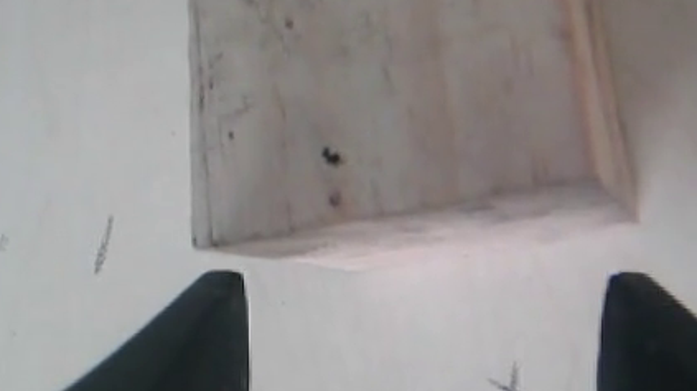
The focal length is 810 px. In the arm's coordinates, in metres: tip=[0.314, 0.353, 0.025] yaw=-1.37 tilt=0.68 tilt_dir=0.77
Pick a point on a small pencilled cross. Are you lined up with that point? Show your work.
Small pencilled cross: at (509, 390)
Spot straight below the gripper: (502, 309)
Error right in the picture ≈ 0.001 m
Error up in the picture ≈ -0.015 m
Picture right, in the arm's axes = (cos(yaw), sin(yaw)) = (cos(-1.37), sin(-1.37)) = (0.199, -0.980)
Picture up, in the arm's axes = (-sin(yaw), cos(yaw)) = (0.980, 0.199)
Move = error right × picture right + error up × picture up = 0.001 × (0.199, -0.980) + (-0.015) × (0.980, 0.199) = (-0.015, -0.004) m
Goal = tip + move = (0.314, 0.353) + (-0.015, -0.004) = (0.299, 0.349) m
Length of the move = √((-0.015)² + (-0.004)²) = 0.016 m
Lined up (within 0.02 m)? 0.016 < 0.02, so yes
